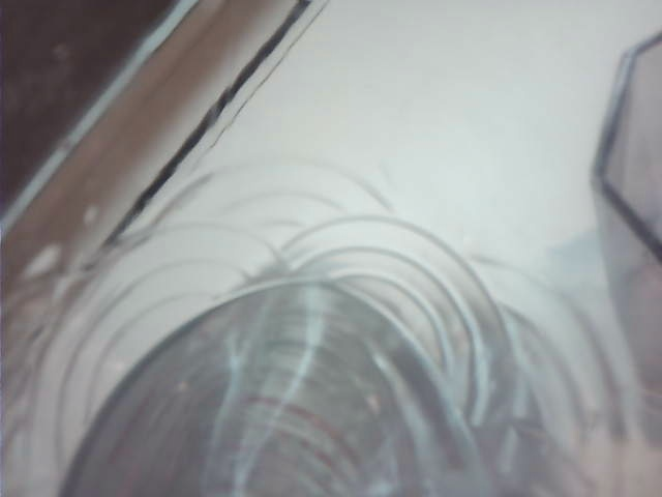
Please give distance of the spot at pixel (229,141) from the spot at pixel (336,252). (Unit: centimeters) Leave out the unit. 13.3
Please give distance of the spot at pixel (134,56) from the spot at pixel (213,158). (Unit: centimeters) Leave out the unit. 17.6
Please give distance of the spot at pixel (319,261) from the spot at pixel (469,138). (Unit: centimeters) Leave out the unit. 9.8
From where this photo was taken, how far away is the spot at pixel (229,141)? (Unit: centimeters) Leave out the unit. 32.2
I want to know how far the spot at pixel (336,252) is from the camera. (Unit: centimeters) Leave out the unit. 24.1
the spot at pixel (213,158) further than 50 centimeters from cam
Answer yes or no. No
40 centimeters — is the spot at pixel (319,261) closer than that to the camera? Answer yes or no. Yes
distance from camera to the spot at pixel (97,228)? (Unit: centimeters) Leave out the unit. 34.5
